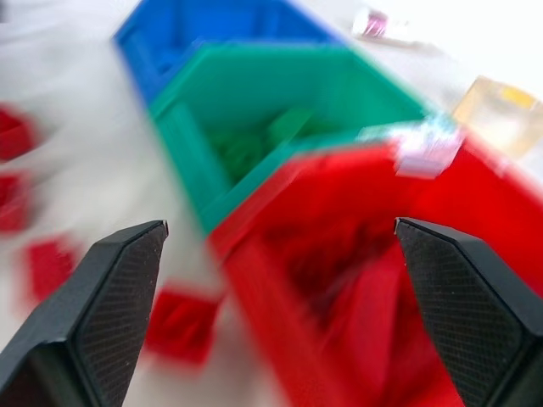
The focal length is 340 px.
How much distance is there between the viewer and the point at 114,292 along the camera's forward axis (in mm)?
65

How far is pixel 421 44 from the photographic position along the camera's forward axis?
61.6 centimetres

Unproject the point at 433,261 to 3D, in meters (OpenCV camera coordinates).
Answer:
(0.041, 0.014, 0.082)

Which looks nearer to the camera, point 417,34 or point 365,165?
point 365,165

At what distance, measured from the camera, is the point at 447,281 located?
75 mm

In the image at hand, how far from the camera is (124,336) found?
6.9cm

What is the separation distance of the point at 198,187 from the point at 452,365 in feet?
0.497

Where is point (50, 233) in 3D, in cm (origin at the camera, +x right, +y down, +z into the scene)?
(-13.1, 1.9, 20.0)

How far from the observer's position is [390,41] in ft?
1.943

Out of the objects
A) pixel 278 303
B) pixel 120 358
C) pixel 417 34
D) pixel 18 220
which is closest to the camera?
pixel 120 358

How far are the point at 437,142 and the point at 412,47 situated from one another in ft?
1.670

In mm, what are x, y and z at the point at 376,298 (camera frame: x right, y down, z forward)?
(52, 45, 159)

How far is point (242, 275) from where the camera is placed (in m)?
0.156

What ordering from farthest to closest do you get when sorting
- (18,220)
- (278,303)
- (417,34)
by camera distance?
(417,34)
(18,220)
(278,303)

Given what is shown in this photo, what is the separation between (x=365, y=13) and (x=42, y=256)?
0.756m

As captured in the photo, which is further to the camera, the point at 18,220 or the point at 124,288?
the point at 18,220

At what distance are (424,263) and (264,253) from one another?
0.082 metres

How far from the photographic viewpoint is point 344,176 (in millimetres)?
170

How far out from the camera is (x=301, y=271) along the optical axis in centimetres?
18.2

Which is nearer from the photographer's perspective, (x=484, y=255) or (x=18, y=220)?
(x=484, y=255)

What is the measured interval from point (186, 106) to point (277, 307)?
155 mm

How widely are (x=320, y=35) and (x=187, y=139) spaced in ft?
0.636

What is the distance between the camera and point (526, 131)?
380mm
